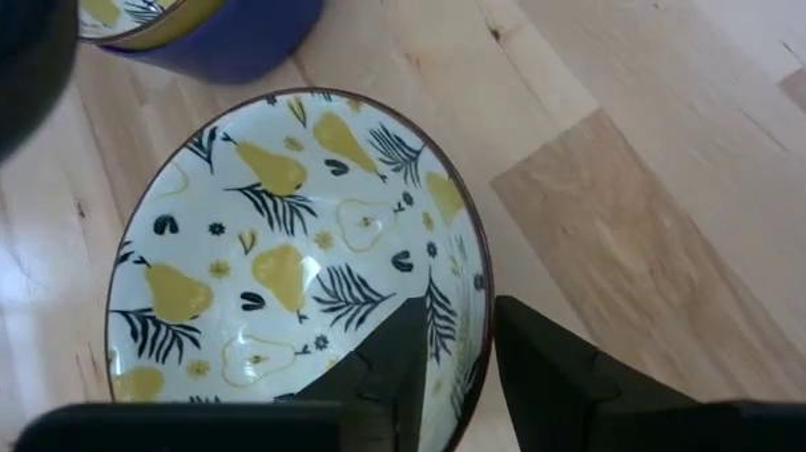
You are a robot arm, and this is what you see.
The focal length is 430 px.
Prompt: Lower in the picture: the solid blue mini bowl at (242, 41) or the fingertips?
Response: In the picture, the fingertips appear lower than the solid blue mini bowl at (242, 41).

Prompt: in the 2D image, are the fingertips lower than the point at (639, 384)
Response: No.

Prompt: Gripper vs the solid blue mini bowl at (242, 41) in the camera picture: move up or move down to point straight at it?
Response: That's a move up.

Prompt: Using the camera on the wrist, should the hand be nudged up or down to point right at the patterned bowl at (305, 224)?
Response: The answer is up.

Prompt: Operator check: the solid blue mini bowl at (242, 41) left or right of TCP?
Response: Pretty sure it's left.

